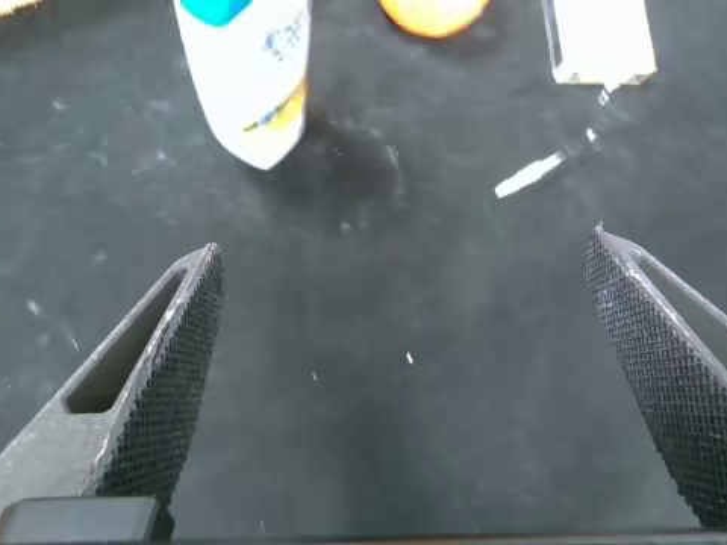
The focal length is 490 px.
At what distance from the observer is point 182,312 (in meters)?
0.095

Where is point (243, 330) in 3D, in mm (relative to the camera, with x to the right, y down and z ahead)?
(-65, 32, 266)

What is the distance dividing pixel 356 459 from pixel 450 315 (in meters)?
0.096

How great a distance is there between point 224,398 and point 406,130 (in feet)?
0.619

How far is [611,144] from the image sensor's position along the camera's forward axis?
32.2 cm

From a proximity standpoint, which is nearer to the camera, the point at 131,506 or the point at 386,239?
the point at 131,506

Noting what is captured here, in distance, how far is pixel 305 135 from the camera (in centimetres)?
29.2

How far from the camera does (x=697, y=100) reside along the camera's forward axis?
33.9cm

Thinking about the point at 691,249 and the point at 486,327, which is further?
the point at 691,249

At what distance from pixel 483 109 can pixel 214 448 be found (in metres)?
0.256

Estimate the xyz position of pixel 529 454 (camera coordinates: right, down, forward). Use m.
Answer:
(0.095, 0.104, 0.279)

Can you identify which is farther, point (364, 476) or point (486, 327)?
point (486, 327)

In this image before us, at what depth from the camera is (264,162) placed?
276 mm

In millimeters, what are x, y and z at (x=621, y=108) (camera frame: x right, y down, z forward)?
(175, -111, 328)

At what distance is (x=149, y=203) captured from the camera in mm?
271

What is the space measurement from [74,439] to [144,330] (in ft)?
0.080

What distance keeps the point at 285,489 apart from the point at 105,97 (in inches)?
9.45

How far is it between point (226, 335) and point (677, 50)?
36.2 cm

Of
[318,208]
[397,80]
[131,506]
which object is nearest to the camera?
[131,506]

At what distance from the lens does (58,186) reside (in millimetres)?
266

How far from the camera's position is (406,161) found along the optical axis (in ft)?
0.978

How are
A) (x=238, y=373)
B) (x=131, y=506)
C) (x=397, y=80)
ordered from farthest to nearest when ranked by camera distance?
(x=397, y=80) → (x=238, y=373) → (x=131, y=506)

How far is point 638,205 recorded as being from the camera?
31.7 centimetres
